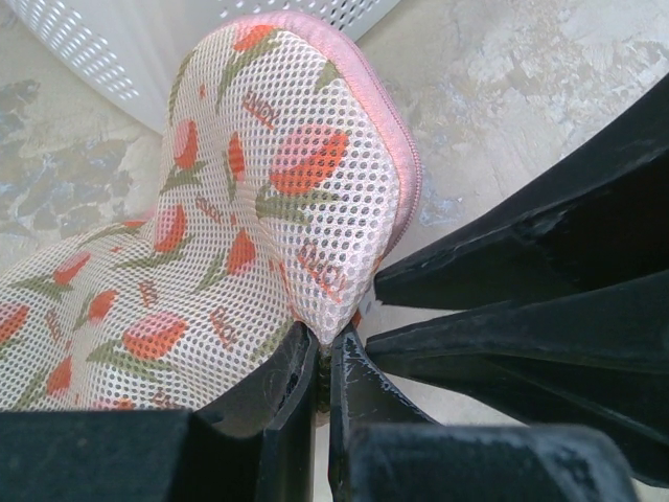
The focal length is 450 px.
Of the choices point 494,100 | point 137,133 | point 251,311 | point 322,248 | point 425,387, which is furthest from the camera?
point 494,100

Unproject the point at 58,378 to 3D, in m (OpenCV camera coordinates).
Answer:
(-0.136, 0.063, 0.224)

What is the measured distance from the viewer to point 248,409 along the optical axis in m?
0.076

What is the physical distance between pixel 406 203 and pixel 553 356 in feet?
0.206

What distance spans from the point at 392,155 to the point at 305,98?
1.44 inches

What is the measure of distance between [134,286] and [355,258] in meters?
0.144

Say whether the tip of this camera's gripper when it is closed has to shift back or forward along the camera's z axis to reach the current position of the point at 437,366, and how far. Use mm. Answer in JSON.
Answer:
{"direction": "back", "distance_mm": 38}

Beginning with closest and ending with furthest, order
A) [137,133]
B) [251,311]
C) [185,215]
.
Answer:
[251,311], [185,215], [137,133]

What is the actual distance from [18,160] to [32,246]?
0.066m

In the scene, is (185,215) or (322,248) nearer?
(322,248)

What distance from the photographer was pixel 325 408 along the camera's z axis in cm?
12.4

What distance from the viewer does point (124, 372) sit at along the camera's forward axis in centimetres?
19.0

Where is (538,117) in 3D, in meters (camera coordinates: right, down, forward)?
(0.162, -0.106, 0.351)

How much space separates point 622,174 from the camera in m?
0.081

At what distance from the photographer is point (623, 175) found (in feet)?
0.264

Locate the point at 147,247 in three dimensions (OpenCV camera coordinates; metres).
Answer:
(-0.096, -0.002, 0.236)

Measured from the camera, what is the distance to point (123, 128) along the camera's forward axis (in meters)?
0.325

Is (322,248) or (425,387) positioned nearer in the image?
(322,248)

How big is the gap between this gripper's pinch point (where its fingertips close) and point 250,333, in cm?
4.2

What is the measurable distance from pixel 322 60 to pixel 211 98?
0.052 meters

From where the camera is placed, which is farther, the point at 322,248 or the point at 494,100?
the point at 494,100

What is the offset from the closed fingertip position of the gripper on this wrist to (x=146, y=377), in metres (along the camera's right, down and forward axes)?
(-0.075, 0.027, 0.039)

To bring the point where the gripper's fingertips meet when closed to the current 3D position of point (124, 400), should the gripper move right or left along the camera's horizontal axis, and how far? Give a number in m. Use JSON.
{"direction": "left", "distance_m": 0.085}

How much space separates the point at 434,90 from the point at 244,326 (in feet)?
0.854

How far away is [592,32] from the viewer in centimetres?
38.4

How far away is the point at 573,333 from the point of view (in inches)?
3.06

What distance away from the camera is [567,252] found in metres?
0.100
